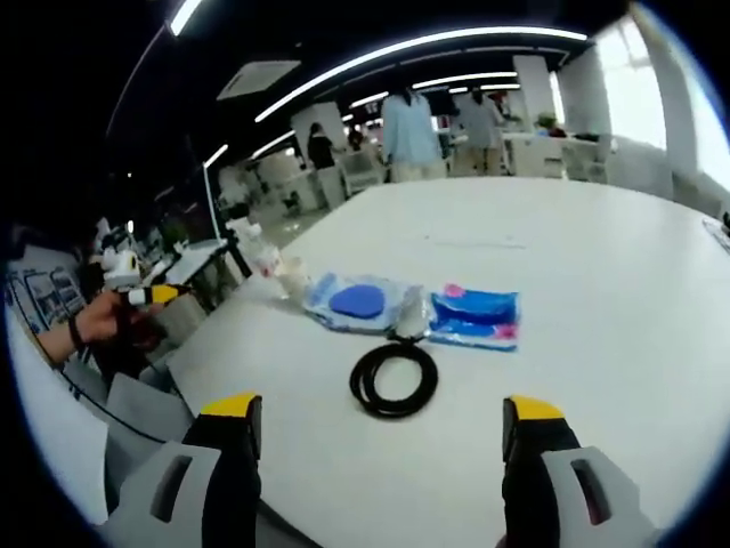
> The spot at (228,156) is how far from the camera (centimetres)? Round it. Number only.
375
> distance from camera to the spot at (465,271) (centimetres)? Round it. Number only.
42
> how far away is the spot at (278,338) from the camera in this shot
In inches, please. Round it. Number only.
16
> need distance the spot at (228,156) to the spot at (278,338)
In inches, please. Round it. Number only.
202
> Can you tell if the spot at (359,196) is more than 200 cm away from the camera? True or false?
False
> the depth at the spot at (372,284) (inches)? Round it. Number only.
18
